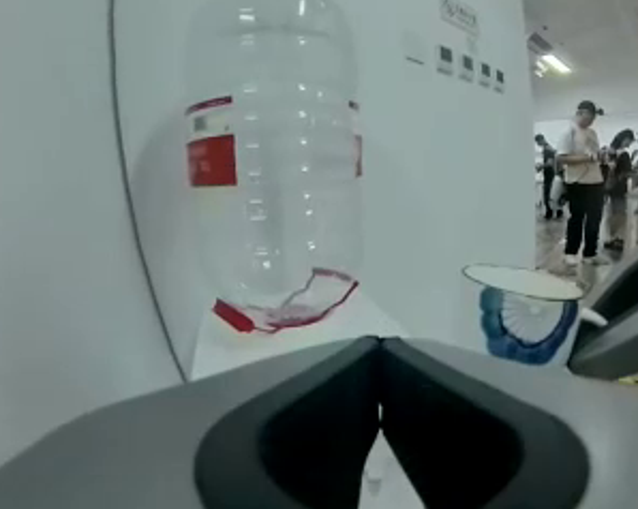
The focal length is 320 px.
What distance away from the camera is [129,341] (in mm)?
559

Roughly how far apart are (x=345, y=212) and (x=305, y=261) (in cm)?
8.3

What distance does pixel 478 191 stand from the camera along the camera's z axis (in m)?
1.081

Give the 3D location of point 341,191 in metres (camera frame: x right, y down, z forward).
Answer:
(0.027, -0.078, 0.394)

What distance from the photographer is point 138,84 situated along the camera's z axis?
474mm

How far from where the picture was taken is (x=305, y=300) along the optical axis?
0.455 m

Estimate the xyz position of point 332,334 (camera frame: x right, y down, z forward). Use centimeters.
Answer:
(1.8, 11.4, 46.3)

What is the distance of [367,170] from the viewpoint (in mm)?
779

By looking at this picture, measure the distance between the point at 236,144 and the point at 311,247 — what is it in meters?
0.159

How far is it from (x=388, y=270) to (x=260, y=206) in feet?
1.917

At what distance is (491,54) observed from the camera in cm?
102.5

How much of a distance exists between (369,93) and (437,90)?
0.303 metres

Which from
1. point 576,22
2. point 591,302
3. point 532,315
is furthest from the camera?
point 576,22

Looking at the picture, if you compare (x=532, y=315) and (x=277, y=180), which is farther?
(x=277, y=180)

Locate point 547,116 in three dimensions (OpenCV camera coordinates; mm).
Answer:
(4285, -2464, 4761)

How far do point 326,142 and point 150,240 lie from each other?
373 mm

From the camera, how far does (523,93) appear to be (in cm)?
122.6

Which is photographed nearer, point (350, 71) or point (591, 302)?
point (591, 302)

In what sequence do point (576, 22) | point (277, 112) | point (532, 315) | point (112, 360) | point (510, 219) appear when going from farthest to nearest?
point (576, 22), point (510, 219), point (112, 360), point (277, 112), point (532, 315)

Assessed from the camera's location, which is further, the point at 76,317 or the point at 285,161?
the point at 76,317

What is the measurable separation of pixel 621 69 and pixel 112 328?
7330mm

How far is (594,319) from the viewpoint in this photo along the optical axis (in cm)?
16.2

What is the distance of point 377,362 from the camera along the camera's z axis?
4.34 inches
